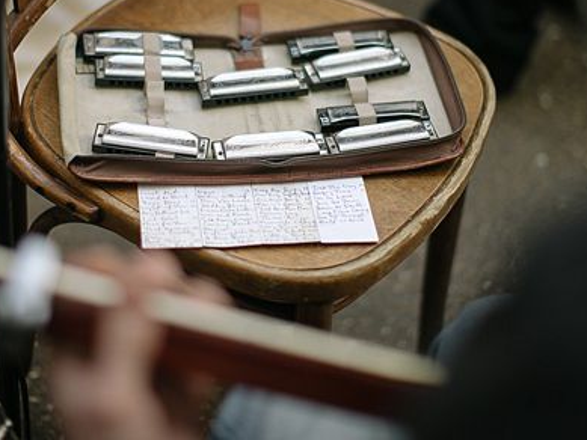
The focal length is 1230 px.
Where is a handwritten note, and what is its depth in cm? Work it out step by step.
Pixel: (257, 214)
Endpoints: (142, 217), (368, 211)
Size in pixels = √((368 - 142)² + (217 - 211)²) = 226 px
True size ≈ 18.5 cm
Depth = focal length · true size / size in pixels = 1230 · 18.5 / 226 = 100.7 cm
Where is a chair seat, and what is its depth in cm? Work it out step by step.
Pixel: (385, 192)
Endpoints: (55, 51), (439, 219)
Size in pixels = √((439 - 55)² + (219 - 51)²) = 419 px
True size ≈ 35.6 cm
Depth = focal length · true size / size in pixels = 1230 · 35.6 / 419 = 104.5 cm
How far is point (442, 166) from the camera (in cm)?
105.2
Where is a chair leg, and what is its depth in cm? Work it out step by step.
Pixel: (438, 275)
Endpoints: (423, 353), (464, 192)
Size in pixels = √((464 - 423)² + (353 - 192)²) = 166 px
True size ≈ 16.9 cm
Depth = focal length · true size / size in pixels = 1230 · 16.9 / 166 = 125.2 cm
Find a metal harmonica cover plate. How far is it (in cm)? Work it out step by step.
Pixel: (148, 140)
Endpoints: (95, 136), (207, 146)
Size in pixels = √((207 - 95)² + (146 - 136)²) = 112 px
True size ≈ 9.3 cm
Depth = focal length · true size / size in pixels = 1230 · 9.3 / 112 = 102.1 cm
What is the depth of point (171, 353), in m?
0.740
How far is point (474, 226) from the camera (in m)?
1.601
